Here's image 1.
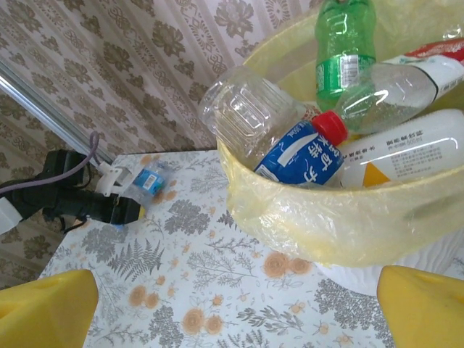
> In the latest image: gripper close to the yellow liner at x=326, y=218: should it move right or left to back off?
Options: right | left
left
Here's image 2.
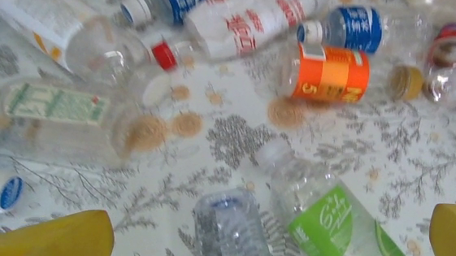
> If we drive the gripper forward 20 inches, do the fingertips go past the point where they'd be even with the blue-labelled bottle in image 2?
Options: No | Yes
Yes
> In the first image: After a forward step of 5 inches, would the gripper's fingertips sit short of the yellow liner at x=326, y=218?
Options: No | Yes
No
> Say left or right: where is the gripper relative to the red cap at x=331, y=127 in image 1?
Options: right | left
left
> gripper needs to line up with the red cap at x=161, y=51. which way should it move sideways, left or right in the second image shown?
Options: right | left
left
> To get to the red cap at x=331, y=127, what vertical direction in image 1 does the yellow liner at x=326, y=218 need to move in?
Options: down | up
up
